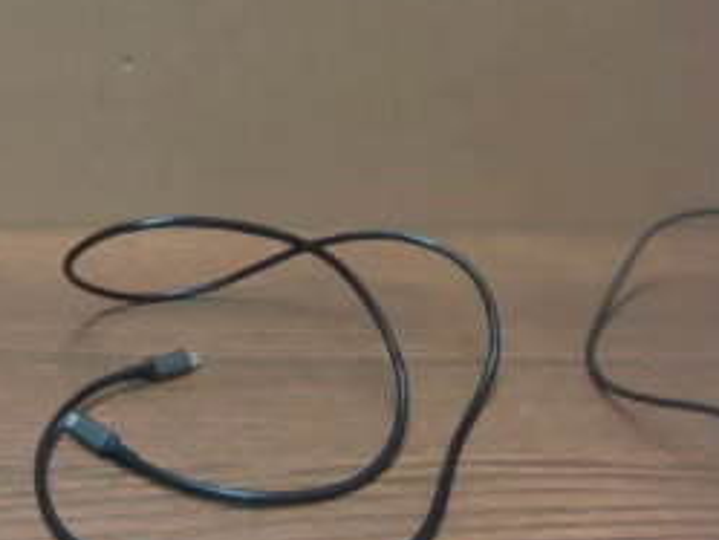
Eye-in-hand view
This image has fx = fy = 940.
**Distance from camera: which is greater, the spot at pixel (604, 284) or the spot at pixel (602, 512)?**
spot at pixel (604, 284)

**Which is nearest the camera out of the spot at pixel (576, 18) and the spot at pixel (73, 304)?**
spot at pixel (73, 304)

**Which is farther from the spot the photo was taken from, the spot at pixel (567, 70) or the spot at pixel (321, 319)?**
spot at pixel (567, 70)

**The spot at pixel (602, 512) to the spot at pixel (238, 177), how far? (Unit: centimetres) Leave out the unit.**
31.8

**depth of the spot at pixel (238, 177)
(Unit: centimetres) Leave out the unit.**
62.6

